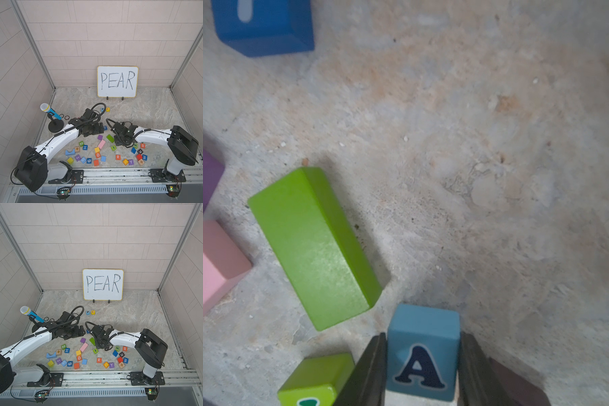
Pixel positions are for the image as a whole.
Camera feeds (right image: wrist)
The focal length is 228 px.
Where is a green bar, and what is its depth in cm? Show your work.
Location: (314, 246)
Edge pixels: (282, 267), (351, 229)
Apparent span = √((351 - 282)² + (267 - 229)²) = 79 px
True span ≈ 3.3 cm
Depth = focal length × true span / apparent span = 228 × 3.3 / 79 = 9.5 cm
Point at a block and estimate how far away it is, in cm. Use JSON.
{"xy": [424, 321], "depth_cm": 9.0}
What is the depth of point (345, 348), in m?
0.119
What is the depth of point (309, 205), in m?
0.092
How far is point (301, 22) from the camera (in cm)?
8.9
